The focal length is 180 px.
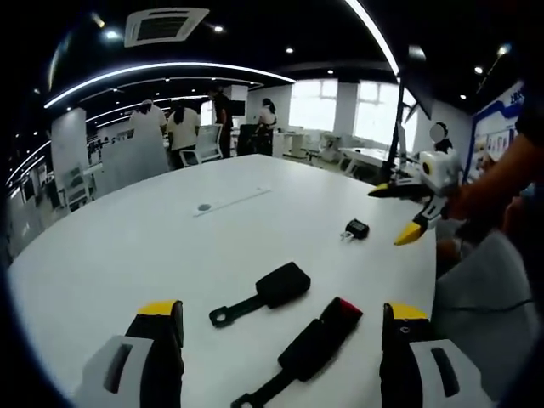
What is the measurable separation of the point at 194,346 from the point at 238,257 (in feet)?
0.605

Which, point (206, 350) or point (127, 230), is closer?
point (206, 350)

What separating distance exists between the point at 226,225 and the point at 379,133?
199.57 inches

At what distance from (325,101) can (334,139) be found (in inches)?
59.34

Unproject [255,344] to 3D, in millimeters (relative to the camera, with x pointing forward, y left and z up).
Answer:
(187, 31, -162)

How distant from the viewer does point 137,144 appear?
78.3cm

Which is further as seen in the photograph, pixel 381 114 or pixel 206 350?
pixel 381 114

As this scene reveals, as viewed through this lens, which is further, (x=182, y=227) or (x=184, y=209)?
(x=184, y=209)

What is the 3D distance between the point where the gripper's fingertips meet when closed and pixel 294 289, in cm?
14.4

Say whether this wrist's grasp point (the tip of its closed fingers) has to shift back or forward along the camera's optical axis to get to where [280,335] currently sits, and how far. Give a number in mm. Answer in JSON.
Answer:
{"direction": "forward", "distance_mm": 86}

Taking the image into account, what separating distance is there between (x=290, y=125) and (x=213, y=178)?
581.5cm

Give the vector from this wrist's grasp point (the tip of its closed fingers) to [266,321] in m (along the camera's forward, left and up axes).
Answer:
(0.103, 0.022, -0.085)

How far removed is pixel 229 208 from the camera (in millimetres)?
488

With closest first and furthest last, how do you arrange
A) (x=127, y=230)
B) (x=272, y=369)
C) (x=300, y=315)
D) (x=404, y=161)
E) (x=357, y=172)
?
1. (x=272, y=369)
2. (x=300, y=315)
3. (x=127, y=230)
4. (x=404, y=161)
5. (x=357, y=172)

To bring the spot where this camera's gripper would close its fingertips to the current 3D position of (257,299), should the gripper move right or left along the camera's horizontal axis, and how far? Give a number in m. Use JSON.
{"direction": "left", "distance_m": 0.035}

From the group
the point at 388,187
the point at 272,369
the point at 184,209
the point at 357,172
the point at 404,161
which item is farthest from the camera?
the point at 357,172

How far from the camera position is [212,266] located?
0.301 meters

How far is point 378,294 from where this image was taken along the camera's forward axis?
0.848ft

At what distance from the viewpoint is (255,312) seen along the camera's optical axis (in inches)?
9.07

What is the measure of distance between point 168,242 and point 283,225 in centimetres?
27.2

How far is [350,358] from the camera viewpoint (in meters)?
0.167

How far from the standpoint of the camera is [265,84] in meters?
5.443

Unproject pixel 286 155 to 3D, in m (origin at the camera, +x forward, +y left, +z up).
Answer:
(4.635, -0.196, 1.653)

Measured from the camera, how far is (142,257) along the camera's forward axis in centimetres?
28.8

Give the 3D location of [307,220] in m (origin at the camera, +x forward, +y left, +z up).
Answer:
(0.457, -0.071, -0.008)

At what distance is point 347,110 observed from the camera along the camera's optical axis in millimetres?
4230

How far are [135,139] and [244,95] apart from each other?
6.677m
